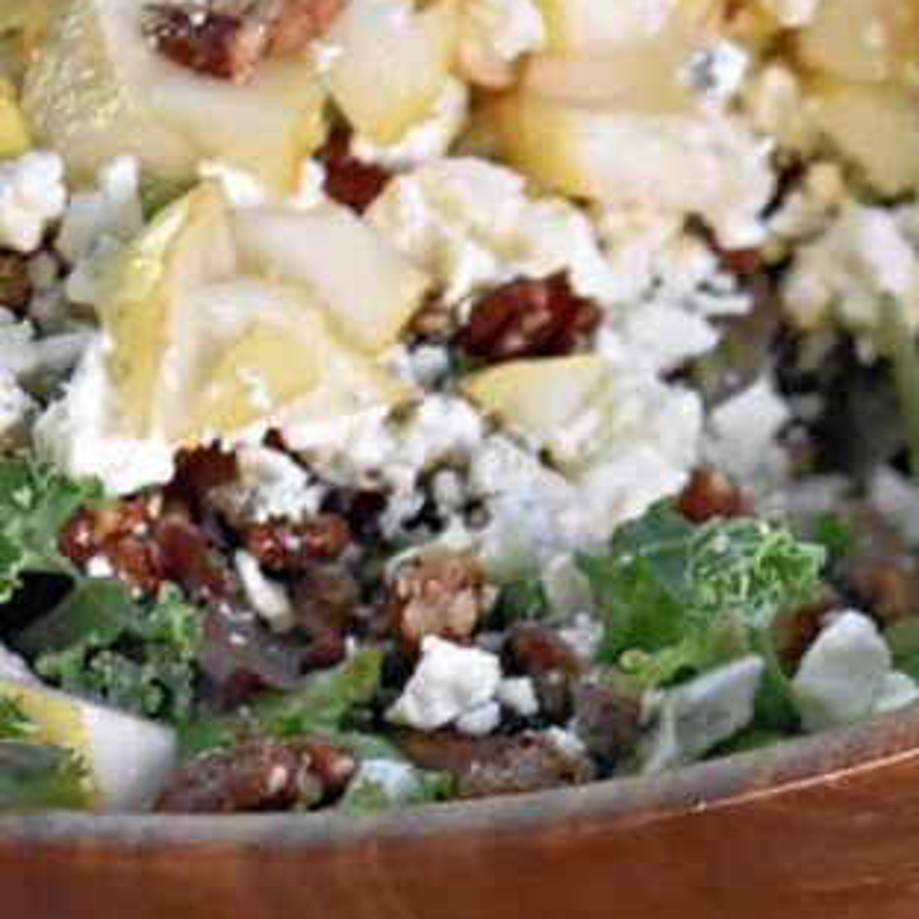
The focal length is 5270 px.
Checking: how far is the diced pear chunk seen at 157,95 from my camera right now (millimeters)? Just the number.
510
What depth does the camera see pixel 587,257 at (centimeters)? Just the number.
52.2
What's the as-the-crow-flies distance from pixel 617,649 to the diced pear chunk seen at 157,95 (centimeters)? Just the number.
7.3
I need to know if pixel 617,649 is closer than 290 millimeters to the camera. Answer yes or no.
No
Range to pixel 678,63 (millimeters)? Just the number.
531
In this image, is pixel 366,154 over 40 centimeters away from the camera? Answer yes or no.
Yes
